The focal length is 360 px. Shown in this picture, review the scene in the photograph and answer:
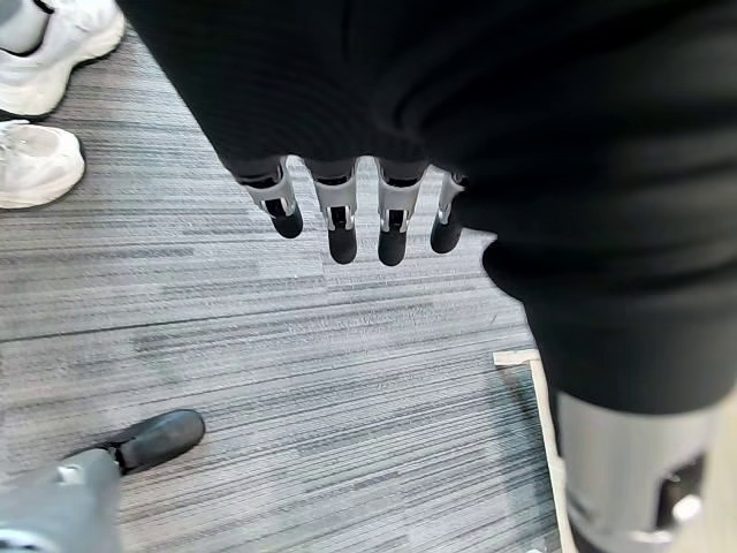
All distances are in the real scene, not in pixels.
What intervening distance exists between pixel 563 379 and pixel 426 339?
57.0 cm

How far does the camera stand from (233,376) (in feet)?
1.676

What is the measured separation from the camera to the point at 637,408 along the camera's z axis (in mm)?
58

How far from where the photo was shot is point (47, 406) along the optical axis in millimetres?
442

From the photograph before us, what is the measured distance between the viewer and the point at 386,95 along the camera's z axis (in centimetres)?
6.0

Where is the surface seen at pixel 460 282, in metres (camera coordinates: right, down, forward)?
(0.155, -0.028, 0.665)

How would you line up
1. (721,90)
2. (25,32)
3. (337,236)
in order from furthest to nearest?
1. (25,32)
2. (337,236)
3. (721,90)

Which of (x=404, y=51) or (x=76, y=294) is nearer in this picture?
(x=404, y=51)

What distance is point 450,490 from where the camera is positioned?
0.624 meters

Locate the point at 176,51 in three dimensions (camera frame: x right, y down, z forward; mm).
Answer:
(-34, -42, 62)

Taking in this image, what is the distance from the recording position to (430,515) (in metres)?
0.606

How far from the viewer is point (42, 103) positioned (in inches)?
17.37

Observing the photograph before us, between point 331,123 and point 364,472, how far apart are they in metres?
0.584

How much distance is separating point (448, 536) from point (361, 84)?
72.2cm

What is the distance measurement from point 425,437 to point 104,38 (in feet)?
2.430

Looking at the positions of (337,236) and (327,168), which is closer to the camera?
(327,168)

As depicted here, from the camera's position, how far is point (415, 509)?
0.596m

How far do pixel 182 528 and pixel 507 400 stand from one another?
0.555m

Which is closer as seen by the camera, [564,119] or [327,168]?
[564,119]

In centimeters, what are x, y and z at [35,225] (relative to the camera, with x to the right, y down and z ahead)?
(-43.3, -9.3, 45.5)

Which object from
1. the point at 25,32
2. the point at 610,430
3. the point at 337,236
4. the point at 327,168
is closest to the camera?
the point at 610,430

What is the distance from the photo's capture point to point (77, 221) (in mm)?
465

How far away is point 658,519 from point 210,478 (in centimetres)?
54.3
